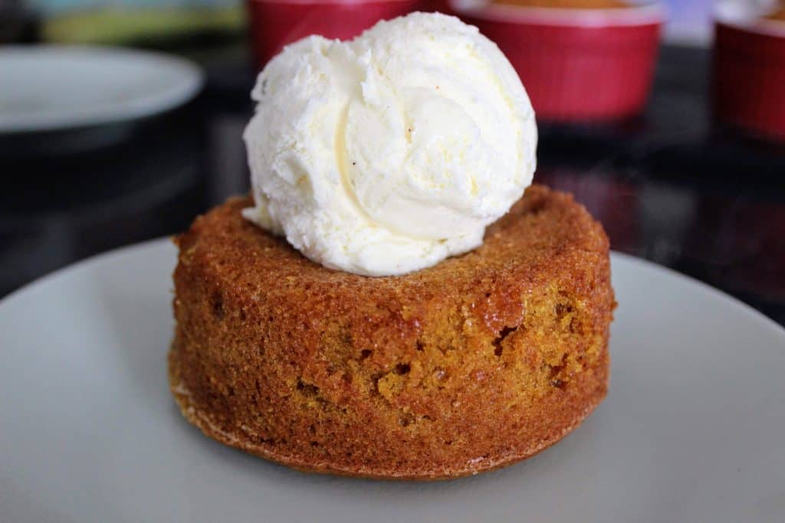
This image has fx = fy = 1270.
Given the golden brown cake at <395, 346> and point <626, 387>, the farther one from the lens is point <626, 387>.
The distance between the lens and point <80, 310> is 27 cm.
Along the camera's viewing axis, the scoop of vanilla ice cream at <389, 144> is 23 cm out.
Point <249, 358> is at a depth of 23 cm.
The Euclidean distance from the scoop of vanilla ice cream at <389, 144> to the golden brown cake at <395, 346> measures 4 cm.
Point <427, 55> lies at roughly 24 cm from the camera.
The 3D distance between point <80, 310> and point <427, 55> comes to 10 cm.
